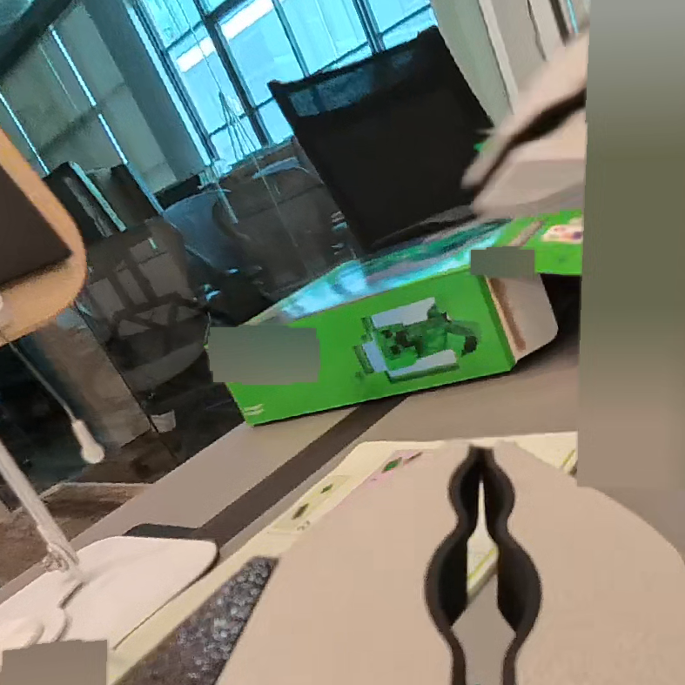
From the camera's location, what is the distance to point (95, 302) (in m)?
3.922

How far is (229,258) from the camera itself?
4090 millimetres

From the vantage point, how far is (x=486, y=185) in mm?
258

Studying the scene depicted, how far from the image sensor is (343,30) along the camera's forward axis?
5307 mm

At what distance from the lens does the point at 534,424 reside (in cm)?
38.5

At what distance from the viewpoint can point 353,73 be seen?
5.098 ft

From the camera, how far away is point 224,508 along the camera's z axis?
0.480 metres

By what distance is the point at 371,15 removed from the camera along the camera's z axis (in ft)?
16.872
